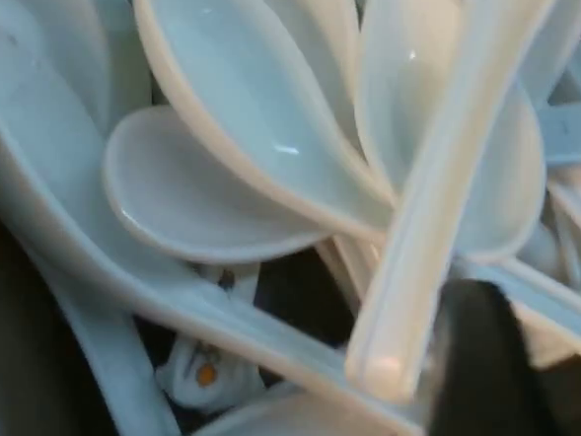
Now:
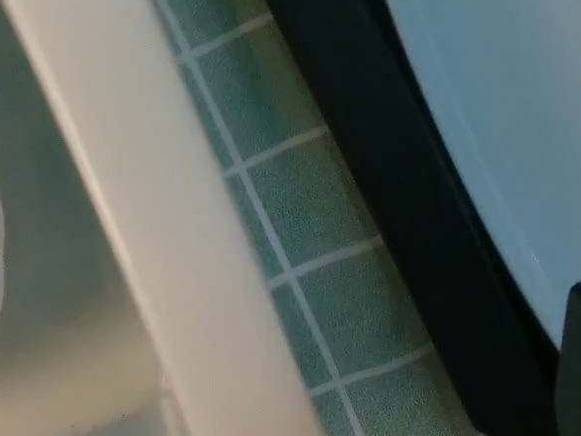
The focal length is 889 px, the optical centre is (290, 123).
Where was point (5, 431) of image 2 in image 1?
out of view
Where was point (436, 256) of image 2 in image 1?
out of view
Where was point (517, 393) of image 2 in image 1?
out of view
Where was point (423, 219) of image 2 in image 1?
out of view
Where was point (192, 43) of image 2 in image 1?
out of view
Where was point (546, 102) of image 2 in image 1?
out of view
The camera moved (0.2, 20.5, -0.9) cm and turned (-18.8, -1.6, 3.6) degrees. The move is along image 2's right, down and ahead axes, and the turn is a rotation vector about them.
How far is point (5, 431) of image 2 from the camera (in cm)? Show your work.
In image 1: out of view, so can't triangulate
Estimated depth ~ 27.0 cm
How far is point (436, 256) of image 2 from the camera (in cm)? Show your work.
In image 1: out of view, so can't triangulate
Estimated depth ~ 27.2 cm
